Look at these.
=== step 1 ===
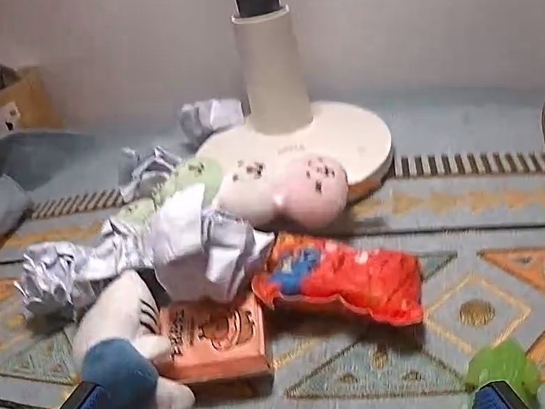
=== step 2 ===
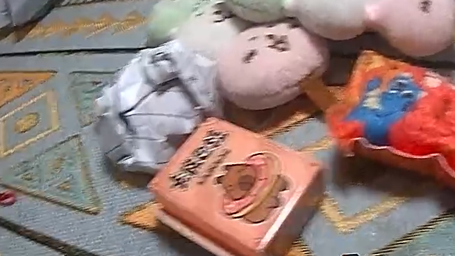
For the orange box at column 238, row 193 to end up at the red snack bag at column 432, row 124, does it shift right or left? Right.
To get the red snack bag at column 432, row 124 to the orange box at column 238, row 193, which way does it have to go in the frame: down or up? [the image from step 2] Down.
